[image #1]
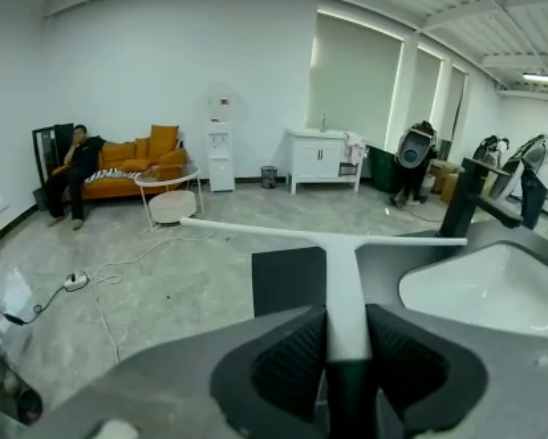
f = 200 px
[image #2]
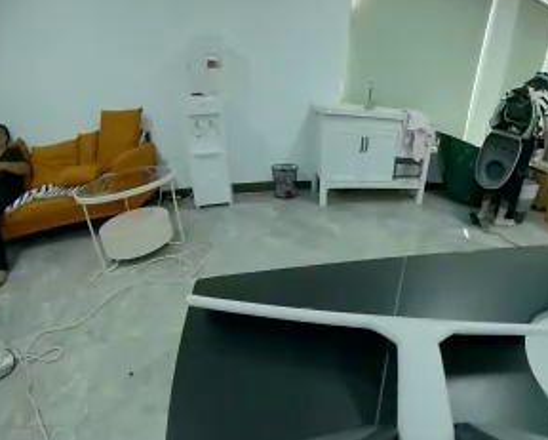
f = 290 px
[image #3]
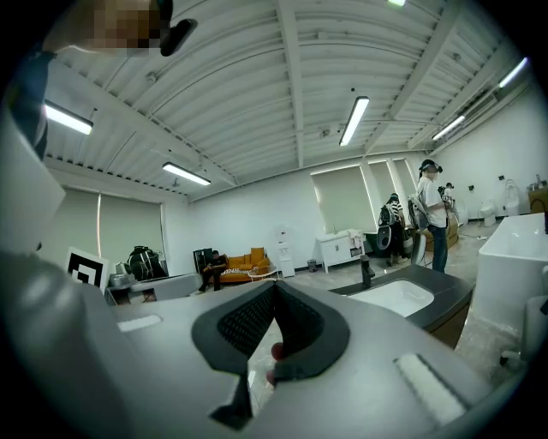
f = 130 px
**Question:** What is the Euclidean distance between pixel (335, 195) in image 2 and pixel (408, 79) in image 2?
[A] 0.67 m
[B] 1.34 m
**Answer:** [B]

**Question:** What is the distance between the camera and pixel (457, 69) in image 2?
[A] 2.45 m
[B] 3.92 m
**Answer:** [A]

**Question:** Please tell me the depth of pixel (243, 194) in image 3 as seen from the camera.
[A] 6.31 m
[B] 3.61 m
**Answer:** [B]

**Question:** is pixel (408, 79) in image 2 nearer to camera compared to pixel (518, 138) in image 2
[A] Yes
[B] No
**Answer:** [B]

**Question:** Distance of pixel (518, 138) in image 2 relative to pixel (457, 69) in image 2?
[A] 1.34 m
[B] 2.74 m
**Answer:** [A]

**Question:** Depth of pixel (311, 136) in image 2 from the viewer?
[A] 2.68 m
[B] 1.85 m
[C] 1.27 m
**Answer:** [A]

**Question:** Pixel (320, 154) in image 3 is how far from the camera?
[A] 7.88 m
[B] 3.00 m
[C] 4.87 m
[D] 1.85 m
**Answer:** [B]

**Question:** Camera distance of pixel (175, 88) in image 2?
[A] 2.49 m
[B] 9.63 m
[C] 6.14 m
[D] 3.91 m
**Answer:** [A]

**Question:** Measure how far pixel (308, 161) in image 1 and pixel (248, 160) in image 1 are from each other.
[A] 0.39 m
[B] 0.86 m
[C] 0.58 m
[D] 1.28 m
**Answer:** [B]

